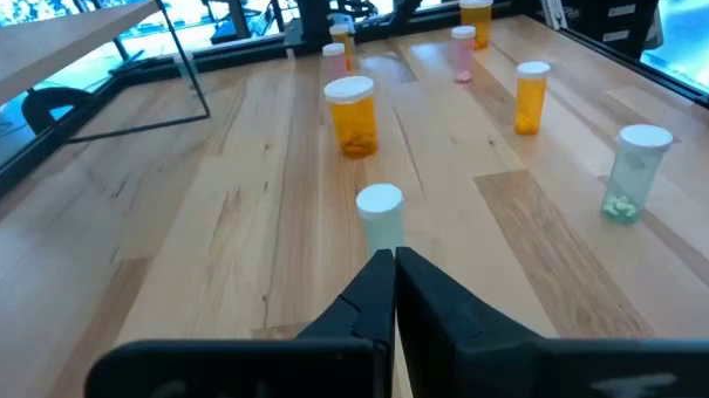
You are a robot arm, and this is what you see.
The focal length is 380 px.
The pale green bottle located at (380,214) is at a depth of 21 centimeters.
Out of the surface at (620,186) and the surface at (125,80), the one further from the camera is the surface at (125,80).
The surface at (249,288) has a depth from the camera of 26 centimeters.
